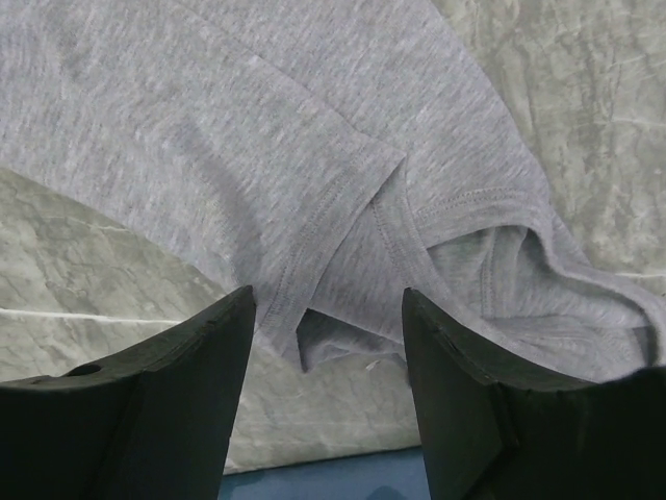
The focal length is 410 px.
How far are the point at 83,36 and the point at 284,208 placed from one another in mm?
94

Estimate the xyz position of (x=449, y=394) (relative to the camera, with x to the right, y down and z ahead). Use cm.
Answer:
(2.2, 2.9, 8.2)

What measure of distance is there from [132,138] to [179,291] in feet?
0.23

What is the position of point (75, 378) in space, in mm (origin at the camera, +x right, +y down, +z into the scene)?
(-44, 22, 67)

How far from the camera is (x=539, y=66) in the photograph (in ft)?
0.55

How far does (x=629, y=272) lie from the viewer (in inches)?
8.29

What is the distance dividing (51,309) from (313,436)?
14.9 cm

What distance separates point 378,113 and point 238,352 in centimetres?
10.7

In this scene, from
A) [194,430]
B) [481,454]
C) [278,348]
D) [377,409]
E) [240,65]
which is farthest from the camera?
[377,409]

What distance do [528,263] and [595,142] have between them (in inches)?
2.42

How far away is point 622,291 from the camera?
0.19m

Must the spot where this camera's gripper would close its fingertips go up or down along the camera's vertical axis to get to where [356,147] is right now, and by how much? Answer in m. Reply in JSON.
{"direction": "up", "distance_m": 0.058}

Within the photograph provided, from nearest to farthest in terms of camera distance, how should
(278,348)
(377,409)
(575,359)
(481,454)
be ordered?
(481,454) → (278,348) → (575,359) → (377,409)

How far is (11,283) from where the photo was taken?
17.9 cm

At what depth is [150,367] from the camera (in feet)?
0.25

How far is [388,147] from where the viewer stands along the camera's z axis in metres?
0.16

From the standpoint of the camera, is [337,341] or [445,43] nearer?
[445,43]

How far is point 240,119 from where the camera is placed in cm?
15.8

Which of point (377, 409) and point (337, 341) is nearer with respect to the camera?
point (337, 341)

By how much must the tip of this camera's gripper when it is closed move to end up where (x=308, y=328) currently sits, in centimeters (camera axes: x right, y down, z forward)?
(-0.9, 1.7, 2.9)

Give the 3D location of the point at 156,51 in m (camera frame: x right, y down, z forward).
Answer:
(-0.068, -0.072, 0.149)

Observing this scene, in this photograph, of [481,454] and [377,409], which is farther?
[377,409]

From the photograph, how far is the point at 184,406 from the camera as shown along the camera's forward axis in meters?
0.09

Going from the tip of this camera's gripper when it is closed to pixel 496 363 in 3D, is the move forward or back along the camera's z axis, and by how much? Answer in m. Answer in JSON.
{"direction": "back", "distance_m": 0.069}

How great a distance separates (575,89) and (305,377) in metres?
0.18

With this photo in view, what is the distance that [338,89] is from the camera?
0.531 feet

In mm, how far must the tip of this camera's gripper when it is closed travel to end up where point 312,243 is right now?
24
